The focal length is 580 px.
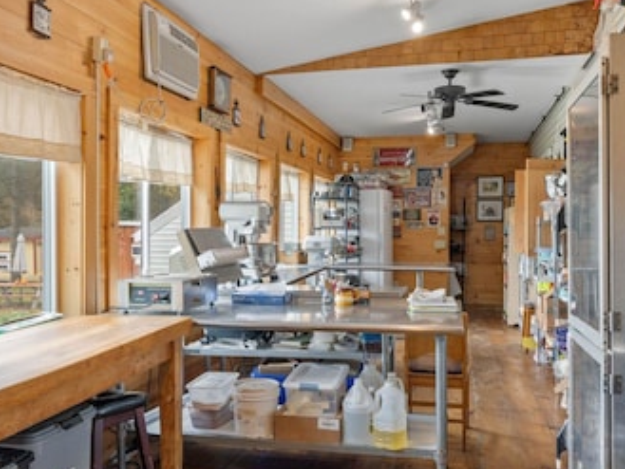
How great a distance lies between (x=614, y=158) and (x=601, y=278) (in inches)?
13.1

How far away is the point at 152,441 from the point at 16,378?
172 centimetres

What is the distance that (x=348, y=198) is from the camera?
8.55m

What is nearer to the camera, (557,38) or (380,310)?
(380,310)

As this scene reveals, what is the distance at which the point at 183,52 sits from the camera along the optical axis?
159 inches

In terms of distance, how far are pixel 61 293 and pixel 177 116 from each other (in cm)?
157

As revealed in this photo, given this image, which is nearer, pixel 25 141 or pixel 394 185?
pixel 25 141

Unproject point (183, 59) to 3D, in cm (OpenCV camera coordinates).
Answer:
(-90, -122, 403)

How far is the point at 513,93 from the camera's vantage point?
651 cm

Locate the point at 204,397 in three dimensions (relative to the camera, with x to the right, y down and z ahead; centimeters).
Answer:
(-58, 87, 310)

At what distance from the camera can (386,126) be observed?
28.6 ft

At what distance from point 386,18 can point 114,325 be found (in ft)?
10.7

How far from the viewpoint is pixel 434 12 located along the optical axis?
4.69m

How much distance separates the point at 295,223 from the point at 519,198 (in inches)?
115

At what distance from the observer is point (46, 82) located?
9.42ft

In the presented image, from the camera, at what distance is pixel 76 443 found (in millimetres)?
2267

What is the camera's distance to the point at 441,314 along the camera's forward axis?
10.00 ft

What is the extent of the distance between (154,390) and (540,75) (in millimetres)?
4564

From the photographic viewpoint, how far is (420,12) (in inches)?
173

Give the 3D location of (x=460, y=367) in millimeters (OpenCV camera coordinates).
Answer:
(881, 787, 3417)

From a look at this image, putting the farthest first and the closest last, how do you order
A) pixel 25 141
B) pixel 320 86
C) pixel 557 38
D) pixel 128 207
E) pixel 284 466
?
pixel 320 86 → pixel 557 38 → pixel 128 207 → pixel 284 466 → pixel 25 141

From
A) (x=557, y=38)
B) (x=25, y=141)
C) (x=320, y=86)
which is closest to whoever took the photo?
(x=25, y=141)

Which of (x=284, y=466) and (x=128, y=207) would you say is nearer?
(x=284, y=466)
